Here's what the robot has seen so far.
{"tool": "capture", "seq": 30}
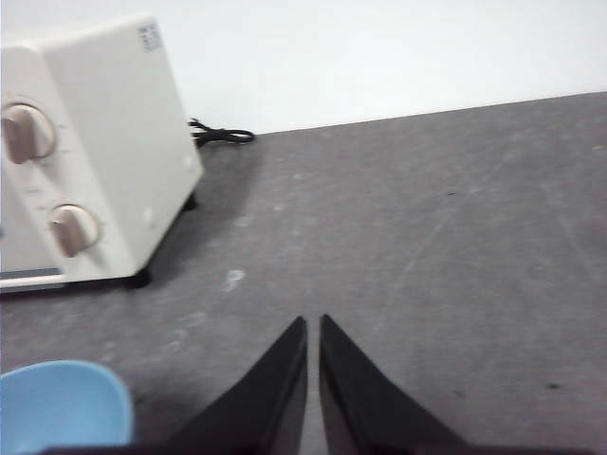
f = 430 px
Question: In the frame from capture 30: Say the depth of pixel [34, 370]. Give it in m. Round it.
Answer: It's roughly 0.23m from the lens.

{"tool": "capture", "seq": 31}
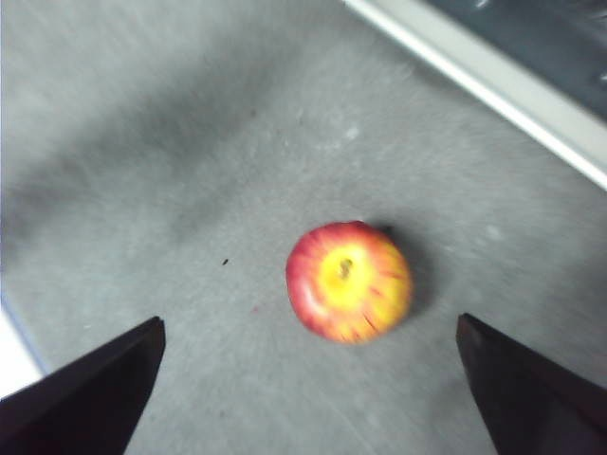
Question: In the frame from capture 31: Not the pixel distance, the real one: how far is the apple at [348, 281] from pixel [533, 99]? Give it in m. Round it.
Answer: I'd say 0.15m.

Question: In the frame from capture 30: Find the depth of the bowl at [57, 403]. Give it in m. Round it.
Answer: 0.24m.

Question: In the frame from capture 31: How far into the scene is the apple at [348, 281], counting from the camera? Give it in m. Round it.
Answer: The camera is 0.23m from the apple at [348, 281].

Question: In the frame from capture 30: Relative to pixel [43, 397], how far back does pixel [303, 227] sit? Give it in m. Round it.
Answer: About 0.20m.

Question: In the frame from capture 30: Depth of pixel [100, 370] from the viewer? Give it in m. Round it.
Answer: 0.22m from the camera.

